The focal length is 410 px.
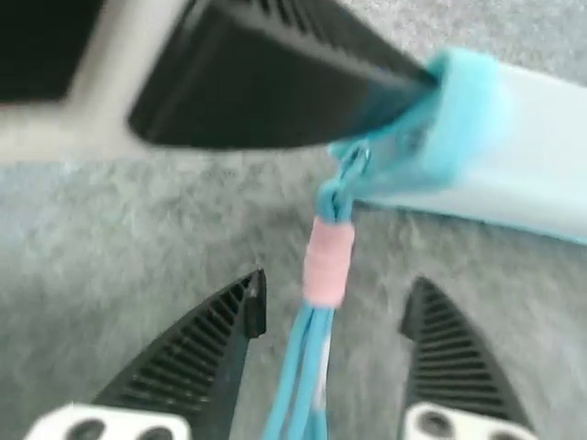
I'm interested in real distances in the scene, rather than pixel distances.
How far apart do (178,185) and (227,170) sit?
0.024 m

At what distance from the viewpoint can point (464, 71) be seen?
0.106 metres

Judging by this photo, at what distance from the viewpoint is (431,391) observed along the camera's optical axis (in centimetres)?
8.3

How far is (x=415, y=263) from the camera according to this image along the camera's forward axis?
0.203 m

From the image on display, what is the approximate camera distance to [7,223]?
0.177 metres

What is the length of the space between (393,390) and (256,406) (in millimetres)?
61

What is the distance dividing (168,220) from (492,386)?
0.149 m

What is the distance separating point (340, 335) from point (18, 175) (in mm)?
160

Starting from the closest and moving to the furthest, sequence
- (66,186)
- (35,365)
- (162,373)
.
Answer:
(162,373)
(35,365)
(66,186)

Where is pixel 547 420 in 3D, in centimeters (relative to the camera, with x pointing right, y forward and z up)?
(11.4, 19.4, -9.4)

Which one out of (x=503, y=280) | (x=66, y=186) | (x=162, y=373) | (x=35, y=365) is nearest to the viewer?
(x=162, y=373)

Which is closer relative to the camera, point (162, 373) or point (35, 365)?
point (162, 373)

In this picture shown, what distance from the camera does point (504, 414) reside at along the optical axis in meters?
0.077

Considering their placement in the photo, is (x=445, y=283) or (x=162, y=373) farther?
(x=445, y=283)

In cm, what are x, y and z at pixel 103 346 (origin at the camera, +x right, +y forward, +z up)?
(-8.2, 17.0, -5.2)

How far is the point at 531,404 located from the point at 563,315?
0.048 meters

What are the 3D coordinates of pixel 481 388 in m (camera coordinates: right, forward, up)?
(0.035, 0.083, -0.033)

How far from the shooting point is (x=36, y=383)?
0.533ft

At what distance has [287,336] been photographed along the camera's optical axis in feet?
0.601

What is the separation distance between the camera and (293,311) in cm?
18.7

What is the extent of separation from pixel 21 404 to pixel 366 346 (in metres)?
0.142

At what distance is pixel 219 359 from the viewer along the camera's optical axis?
0.095 m

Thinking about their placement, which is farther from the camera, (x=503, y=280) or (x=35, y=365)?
(x=503, y=280)
